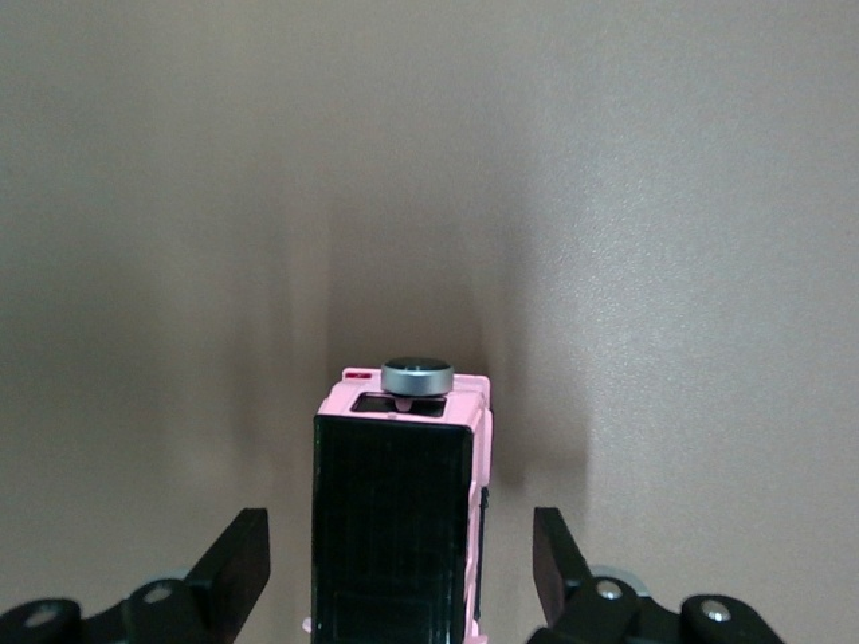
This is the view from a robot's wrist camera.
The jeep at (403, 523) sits 3.8 cm from the gripper's fingertips.
